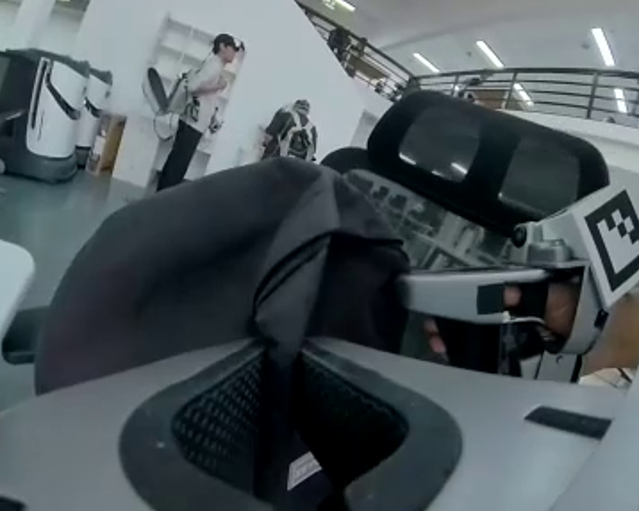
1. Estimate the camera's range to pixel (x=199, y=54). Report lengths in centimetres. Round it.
About 226 centimetres
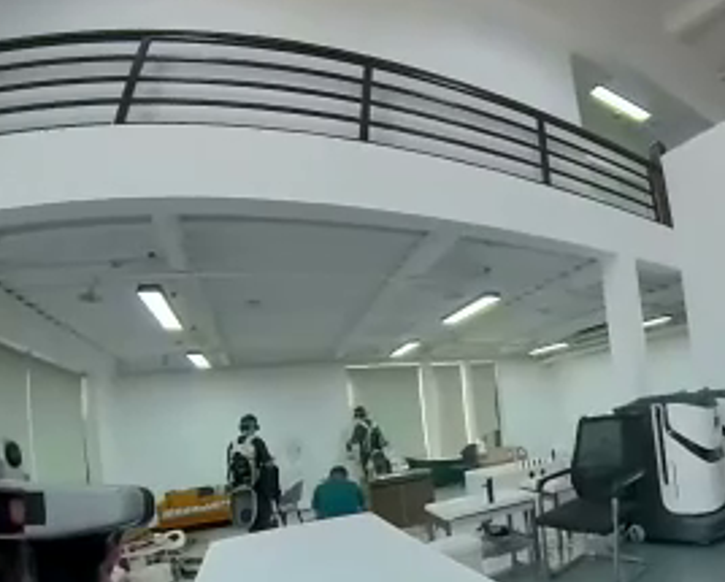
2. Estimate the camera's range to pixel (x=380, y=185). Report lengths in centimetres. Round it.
About 261 centimetres
